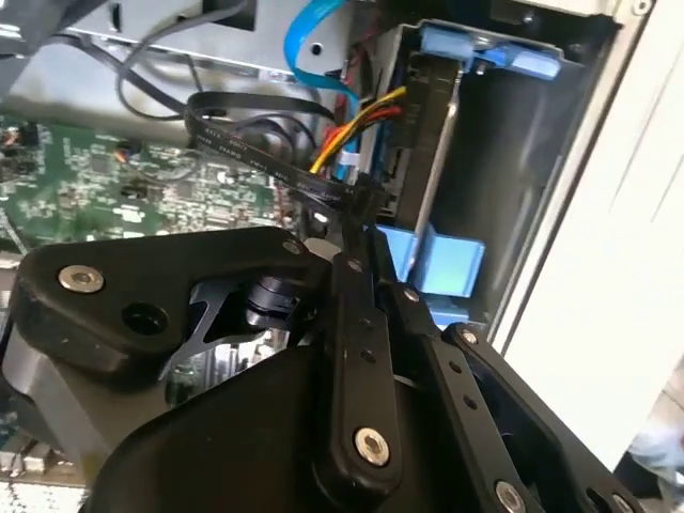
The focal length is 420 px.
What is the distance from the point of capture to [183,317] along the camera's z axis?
76mm

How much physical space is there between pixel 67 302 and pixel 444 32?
5.45 inches

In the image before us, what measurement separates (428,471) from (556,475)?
0.029 metres

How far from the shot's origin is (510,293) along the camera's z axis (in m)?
0.175

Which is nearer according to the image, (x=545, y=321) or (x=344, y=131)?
(x=344, y=131)

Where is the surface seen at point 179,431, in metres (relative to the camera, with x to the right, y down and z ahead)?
(-0.023, 0.025, 0.060)

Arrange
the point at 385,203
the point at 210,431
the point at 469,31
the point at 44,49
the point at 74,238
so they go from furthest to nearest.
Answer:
1. the point at 74,238
2. the point at 44,49
3. the point at 385,203
4. the point at 469,31
5. the point at 210,431

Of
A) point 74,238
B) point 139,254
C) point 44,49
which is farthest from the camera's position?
point 74,238

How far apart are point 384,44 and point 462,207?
121mm

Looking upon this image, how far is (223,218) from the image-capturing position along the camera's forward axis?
311 millimetres

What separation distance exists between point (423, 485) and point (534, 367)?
142 mm

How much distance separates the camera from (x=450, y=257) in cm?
17.7

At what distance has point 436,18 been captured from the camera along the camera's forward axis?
0.482 feet

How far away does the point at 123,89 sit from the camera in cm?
28.3

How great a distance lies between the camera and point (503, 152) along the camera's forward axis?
0.684 feet

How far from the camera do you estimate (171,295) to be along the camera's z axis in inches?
3.08

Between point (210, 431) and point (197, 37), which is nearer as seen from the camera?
point (210, 431)

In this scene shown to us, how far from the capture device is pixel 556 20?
13.9 centimetres

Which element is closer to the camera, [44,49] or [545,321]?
[545,321]

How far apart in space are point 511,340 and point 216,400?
0.485 ft

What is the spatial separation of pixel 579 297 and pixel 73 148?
318 mm

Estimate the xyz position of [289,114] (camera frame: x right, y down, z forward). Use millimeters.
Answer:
(-36, -97, 289)

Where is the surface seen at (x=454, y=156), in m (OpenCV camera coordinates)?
(0.076, -0.066, 0.281)
